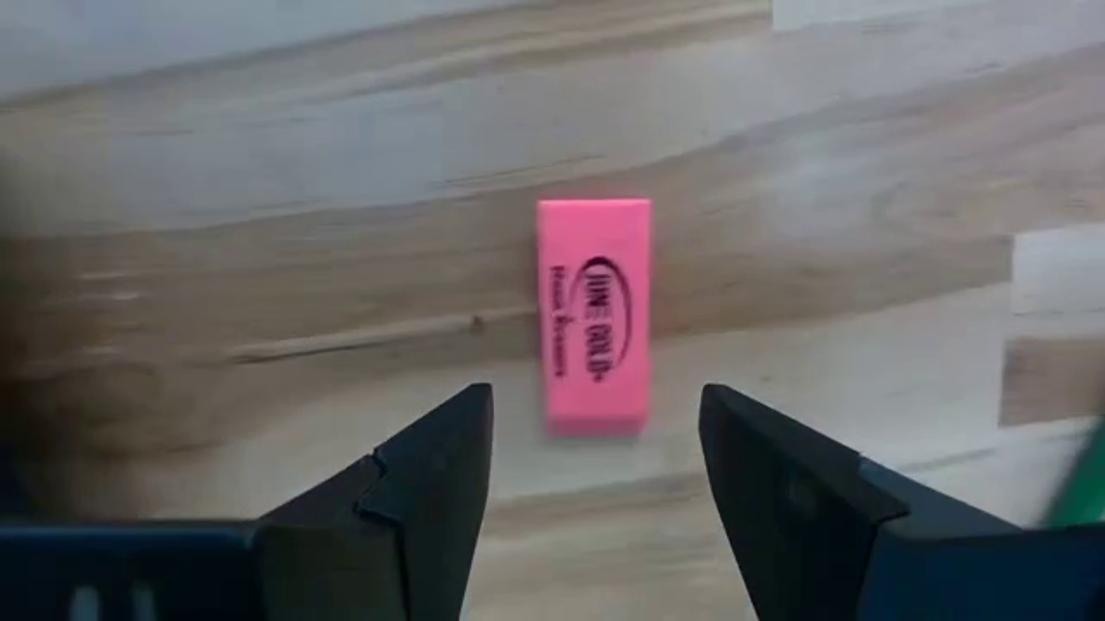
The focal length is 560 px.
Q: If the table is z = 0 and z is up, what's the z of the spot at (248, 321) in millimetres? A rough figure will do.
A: 0 mm
